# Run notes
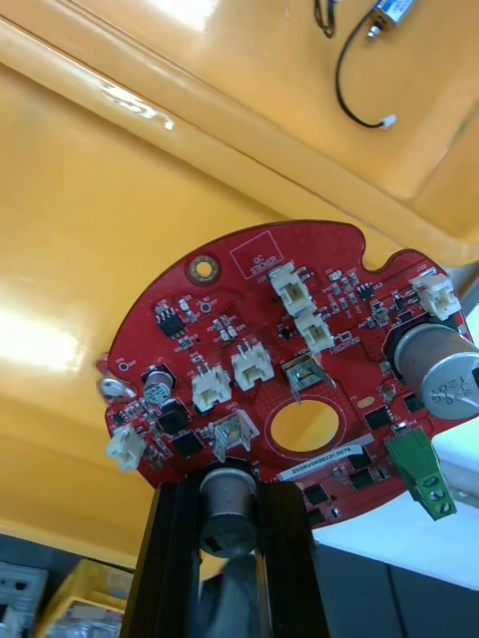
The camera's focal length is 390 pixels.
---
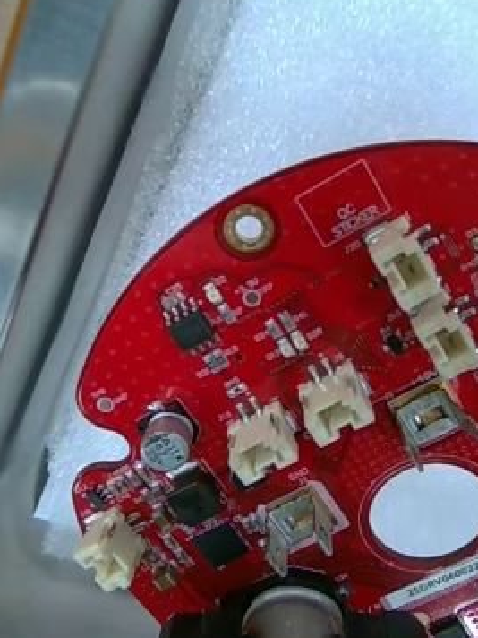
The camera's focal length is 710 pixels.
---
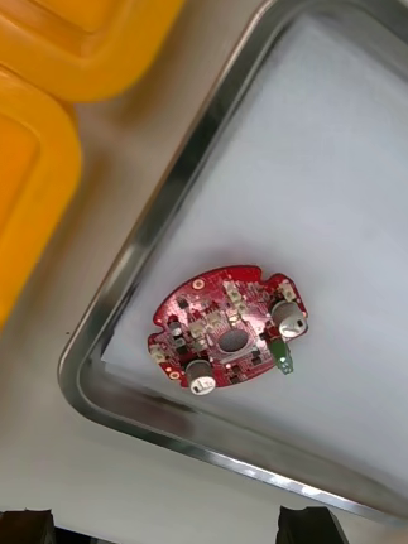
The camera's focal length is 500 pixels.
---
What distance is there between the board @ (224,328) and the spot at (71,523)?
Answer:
214 millimeters.
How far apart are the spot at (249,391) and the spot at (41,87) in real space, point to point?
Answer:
228 millimeters.
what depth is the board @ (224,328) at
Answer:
287 millimeters.
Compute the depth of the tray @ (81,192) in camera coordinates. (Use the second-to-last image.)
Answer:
119 millimeters.
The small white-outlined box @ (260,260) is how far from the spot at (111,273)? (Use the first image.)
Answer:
187 millimeters.
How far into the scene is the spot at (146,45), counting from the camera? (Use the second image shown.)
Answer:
111 millimeters.
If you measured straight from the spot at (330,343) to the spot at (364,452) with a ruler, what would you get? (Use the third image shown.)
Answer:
108 millimeters.
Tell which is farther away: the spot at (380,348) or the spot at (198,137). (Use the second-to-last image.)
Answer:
The spot at (198,137).
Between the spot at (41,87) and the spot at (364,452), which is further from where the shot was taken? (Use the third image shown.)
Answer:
The spot at (364,452).
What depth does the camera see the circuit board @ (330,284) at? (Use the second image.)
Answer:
101 millimeters.
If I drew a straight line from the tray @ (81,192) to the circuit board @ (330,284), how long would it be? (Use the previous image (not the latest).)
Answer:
46 millimeters.
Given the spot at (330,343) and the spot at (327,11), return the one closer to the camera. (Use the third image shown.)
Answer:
The spot at (327,11).
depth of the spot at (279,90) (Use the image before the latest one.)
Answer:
122 millimeters.
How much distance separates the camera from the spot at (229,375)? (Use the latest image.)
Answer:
312 millimeters.
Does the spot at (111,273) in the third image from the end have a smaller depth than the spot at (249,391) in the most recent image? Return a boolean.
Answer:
True
